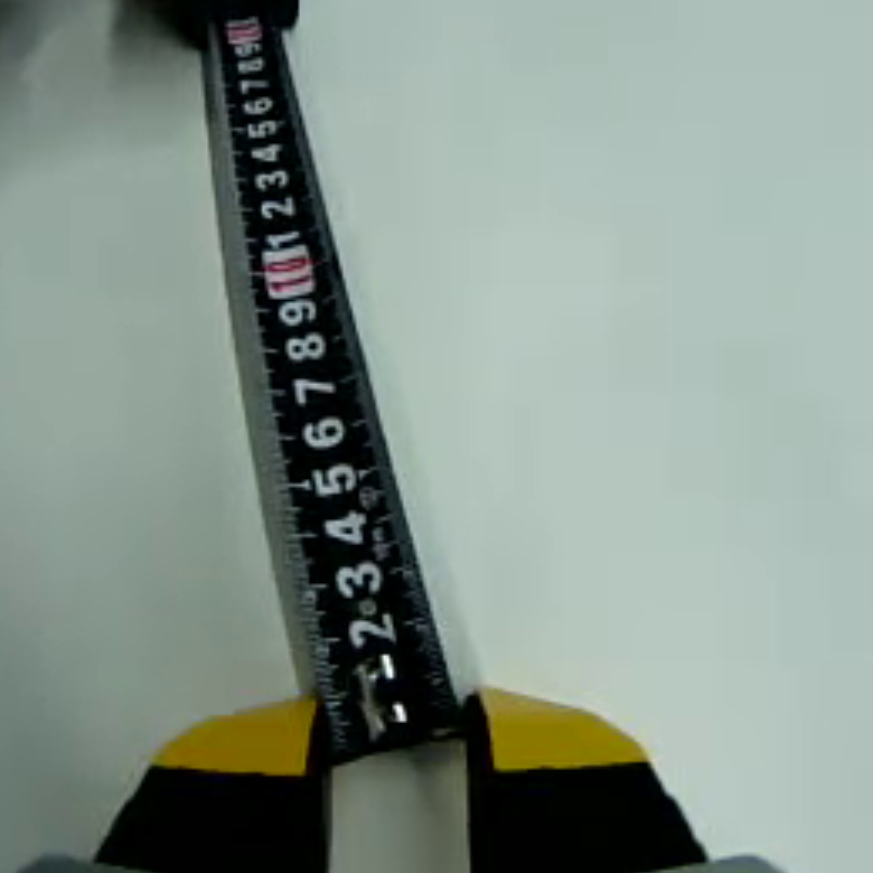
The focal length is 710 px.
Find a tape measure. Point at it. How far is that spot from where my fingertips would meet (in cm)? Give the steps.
Where the fingertips would meet: pixel (426, 684), depth ≈ 12.5 cm
Tape measure: pixel (350, 582), depth ≈ 12.4 cm
Ahead = object depth − fingertip depth = 12.4 − 12.5 = -0.1 cm
Right of the fingertips ≈ -1.4 cm
Down from the fingertips ≈ -2.1 cm
Distance = √(ahead² + right² + down²) = √((-0.1)² + (-1.4)² + (-2.1)²) = 2.5 cm
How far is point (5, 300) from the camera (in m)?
0.172
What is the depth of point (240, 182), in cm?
17.5
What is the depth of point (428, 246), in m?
0.177
